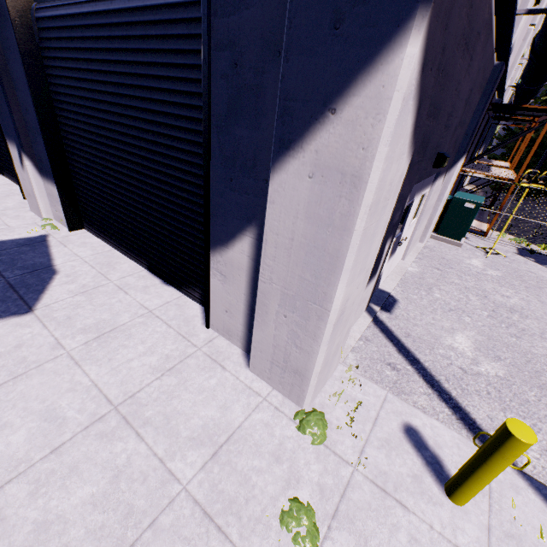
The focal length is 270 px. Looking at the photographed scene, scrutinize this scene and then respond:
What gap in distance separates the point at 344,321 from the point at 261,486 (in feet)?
6.17

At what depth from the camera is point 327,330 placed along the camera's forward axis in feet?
9.17

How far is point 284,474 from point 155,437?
143 cm

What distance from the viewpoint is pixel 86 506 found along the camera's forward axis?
2432 mm

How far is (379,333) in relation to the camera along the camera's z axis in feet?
16.8

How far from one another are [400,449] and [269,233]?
292 centimetres

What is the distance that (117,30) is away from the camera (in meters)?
3.76

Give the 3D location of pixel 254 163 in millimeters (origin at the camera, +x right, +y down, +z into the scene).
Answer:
(-200, -1141, 2842)

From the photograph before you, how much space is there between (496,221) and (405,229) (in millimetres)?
10485

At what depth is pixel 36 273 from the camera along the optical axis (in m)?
5.20

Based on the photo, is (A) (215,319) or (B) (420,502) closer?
(B) (420,502)

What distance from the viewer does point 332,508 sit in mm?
2635

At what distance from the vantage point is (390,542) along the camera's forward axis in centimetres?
247

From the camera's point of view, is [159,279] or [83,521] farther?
[159,279]

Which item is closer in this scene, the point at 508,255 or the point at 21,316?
the point at 21,316

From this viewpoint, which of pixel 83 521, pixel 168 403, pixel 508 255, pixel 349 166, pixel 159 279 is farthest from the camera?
pixel 508 255

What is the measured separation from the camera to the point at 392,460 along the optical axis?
3.08 meters

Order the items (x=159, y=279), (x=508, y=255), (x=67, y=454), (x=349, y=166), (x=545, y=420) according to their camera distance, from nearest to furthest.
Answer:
(x=349, y=166) → (x=67, y=454) → (x=545, y=420) → (x=159, y=279) → (x=508, y=255)

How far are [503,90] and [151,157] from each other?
44.2ft

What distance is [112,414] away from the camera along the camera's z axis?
123 inches

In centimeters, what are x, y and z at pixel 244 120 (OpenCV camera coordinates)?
(-29, -153, 273)

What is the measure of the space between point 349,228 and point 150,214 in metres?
3.95

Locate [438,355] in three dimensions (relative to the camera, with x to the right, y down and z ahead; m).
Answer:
(2.90, 1.44, 4.83)
